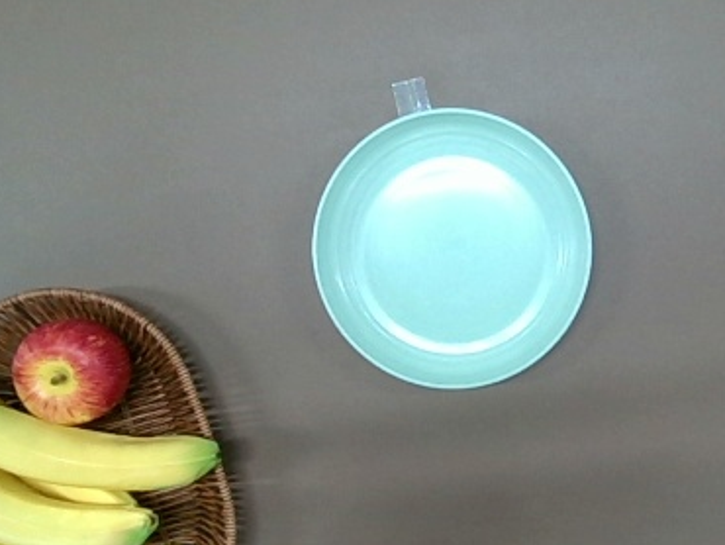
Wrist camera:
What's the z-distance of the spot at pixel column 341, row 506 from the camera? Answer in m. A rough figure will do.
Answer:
0.59 meters
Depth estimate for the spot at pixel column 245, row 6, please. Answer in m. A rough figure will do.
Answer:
0.58 meters
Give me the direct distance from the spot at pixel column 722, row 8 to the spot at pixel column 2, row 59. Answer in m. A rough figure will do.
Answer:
0.53 meters
